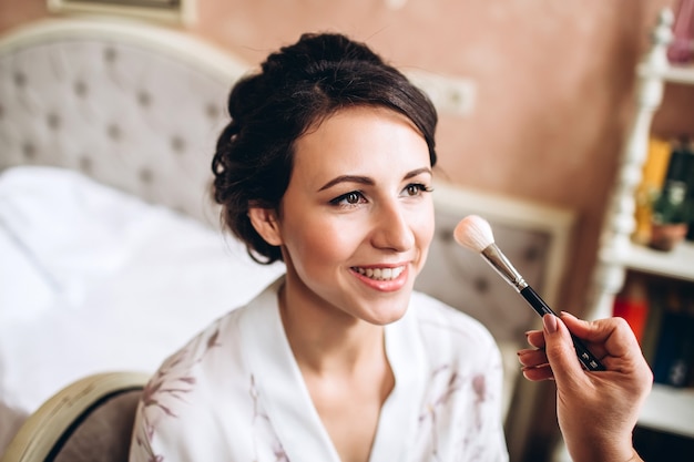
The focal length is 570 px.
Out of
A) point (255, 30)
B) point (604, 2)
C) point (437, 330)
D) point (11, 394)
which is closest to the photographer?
point (437, 330)

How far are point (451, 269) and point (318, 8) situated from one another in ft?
2.87

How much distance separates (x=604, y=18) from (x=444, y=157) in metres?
0.55

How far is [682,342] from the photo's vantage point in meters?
1.43

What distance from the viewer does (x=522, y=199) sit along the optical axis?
1.66m

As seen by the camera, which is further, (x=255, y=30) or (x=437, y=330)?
(x=255, y=30)

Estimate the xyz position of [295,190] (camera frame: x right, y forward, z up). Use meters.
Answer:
(-0.07, 0.73, 0.05)

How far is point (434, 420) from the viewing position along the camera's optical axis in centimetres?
86

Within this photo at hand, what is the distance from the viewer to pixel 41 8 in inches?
82.9

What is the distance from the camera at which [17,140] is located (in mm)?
2199

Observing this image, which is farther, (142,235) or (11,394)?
(142,235)

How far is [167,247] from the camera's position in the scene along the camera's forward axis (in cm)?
179

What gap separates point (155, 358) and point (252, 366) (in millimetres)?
658

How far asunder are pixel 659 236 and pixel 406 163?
922mm

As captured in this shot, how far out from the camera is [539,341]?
0.66 metres

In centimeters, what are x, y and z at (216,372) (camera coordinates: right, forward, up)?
(-18, 79, -20)

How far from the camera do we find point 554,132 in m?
1.57

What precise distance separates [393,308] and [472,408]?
0.28 meters

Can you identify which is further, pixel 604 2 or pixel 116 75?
pixel 116 75

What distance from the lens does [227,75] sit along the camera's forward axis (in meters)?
1.85

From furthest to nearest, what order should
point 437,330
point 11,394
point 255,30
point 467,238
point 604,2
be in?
point 255,30 → point 604,2 → point 11,394 → point 437,330 → point 467,238

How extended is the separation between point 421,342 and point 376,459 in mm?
195

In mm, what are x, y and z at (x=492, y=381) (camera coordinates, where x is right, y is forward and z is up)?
(230, 905, -238)
